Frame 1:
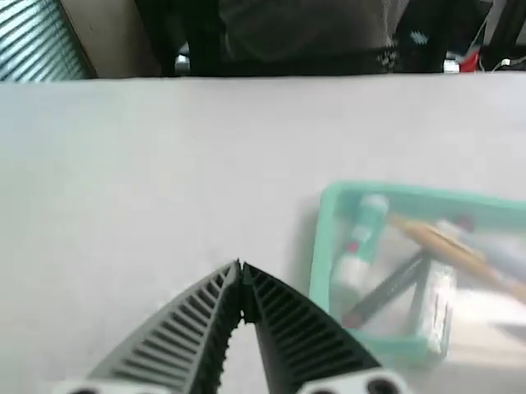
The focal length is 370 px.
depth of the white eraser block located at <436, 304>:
21.8cm
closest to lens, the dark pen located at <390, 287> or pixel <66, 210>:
the dark pen located at <390, 287>
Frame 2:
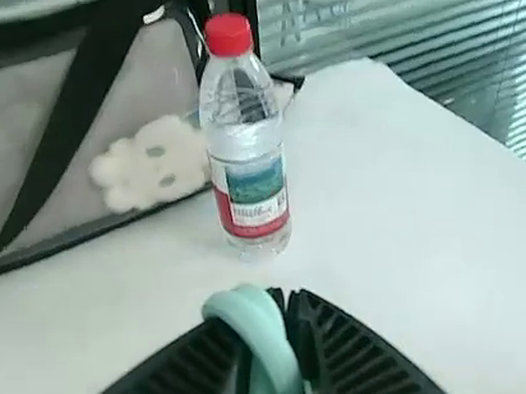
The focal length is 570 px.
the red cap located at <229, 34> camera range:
39.1cm
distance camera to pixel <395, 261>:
52.1cm
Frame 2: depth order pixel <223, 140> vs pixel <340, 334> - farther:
pixel <223, 140>
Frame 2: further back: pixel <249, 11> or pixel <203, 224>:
pixel <249, 11>
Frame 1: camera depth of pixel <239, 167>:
31.3cm
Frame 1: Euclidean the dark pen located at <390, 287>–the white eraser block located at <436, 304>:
2.6cm
